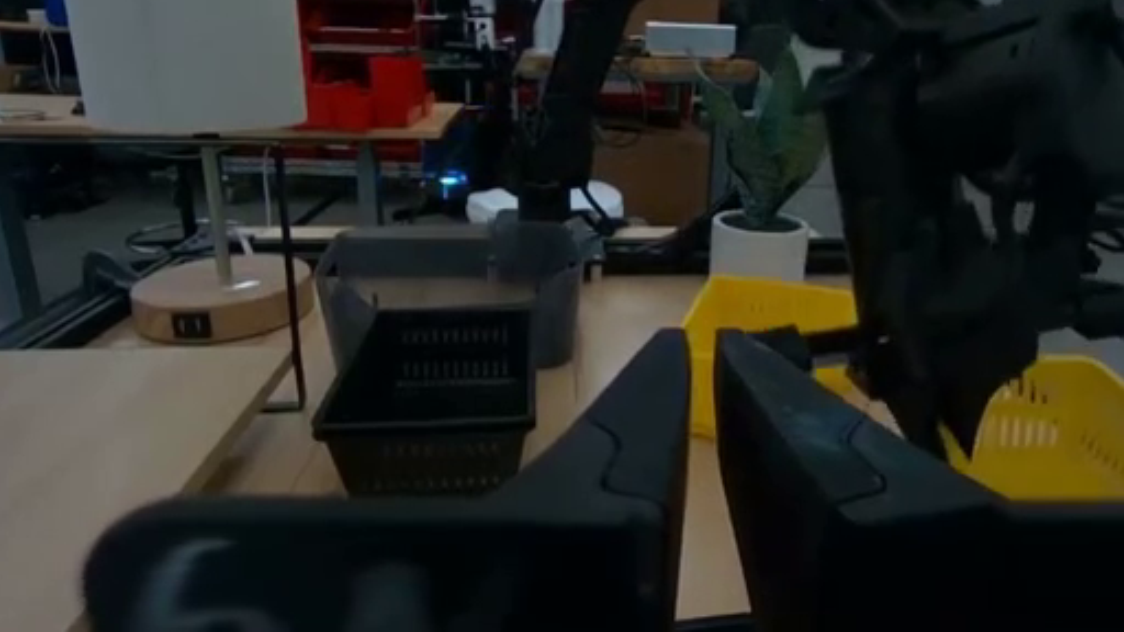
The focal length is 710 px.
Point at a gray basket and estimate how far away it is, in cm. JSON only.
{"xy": [462, 268], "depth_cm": 73.2}
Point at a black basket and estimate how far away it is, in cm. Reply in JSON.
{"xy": [444, 448], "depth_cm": 37.8}
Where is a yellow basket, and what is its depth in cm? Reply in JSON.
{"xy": [1052, 426], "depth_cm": 43.2}
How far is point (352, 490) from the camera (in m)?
0.383
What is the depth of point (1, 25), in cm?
373.3
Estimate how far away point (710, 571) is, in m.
0.349
